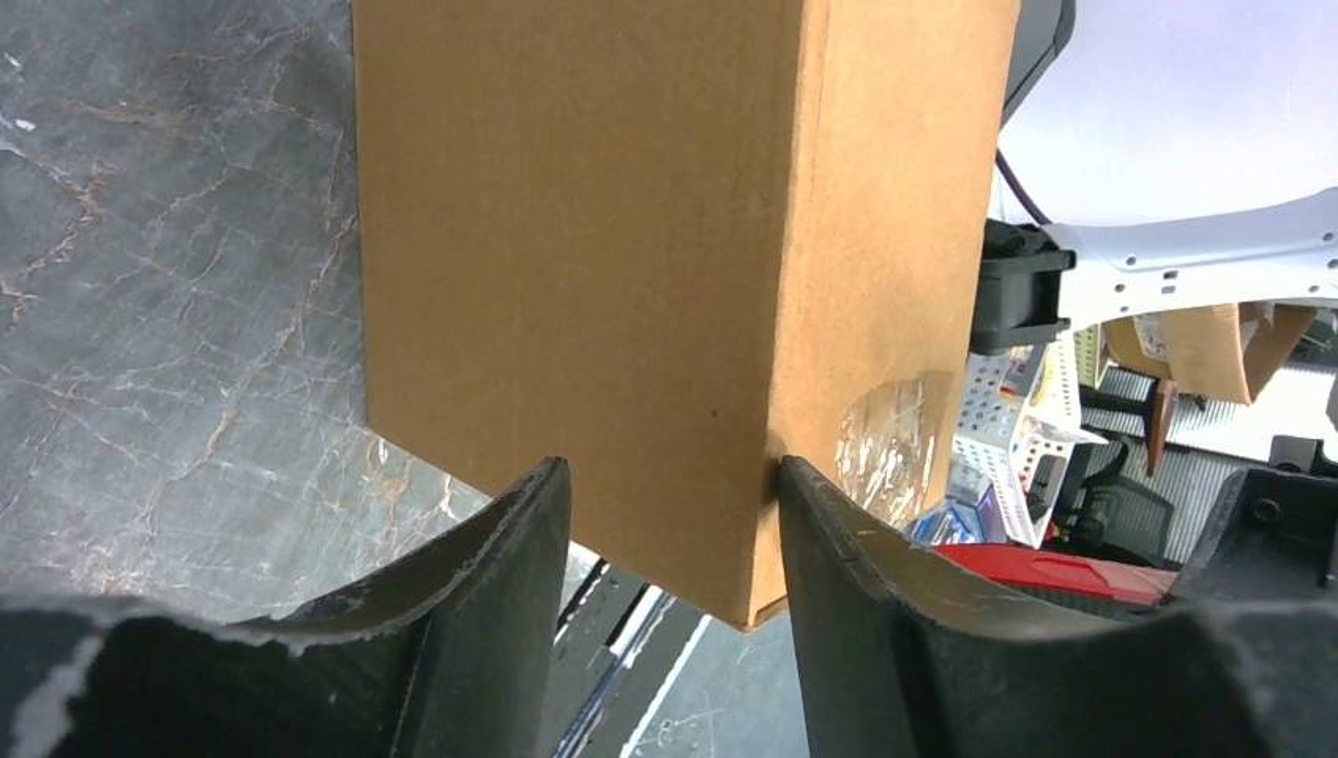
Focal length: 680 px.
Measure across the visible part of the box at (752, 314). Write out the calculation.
Real size ≈ 21.3 cm
Edge pixels: (365, 314), (971, 314)
Size in the image = 971 - 365 = 606 px
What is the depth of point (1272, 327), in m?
0.947
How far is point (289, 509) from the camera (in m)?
0.257
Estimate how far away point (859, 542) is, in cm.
9.3
